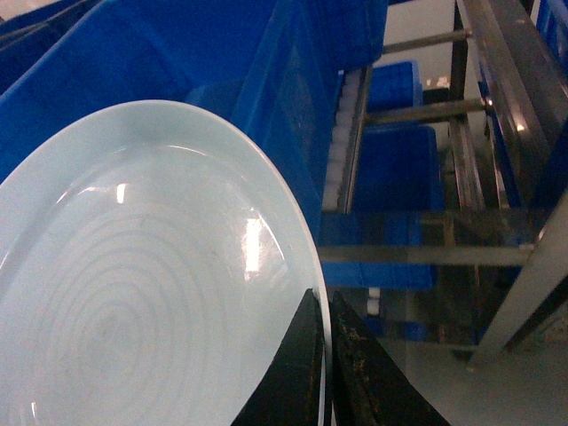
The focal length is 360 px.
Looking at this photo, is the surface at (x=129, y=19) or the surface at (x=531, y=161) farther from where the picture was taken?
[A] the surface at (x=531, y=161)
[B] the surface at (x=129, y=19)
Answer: B
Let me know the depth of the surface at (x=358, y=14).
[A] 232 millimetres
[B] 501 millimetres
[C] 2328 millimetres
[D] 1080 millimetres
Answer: B
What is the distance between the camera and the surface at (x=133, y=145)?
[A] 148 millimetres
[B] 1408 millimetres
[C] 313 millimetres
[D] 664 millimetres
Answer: A
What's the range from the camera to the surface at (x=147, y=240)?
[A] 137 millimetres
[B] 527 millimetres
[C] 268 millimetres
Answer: A
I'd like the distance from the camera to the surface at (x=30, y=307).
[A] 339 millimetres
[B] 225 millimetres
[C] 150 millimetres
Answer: C
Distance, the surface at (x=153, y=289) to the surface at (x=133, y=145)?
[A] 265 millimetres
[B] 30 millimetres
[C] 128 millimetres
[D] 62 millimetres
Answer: D
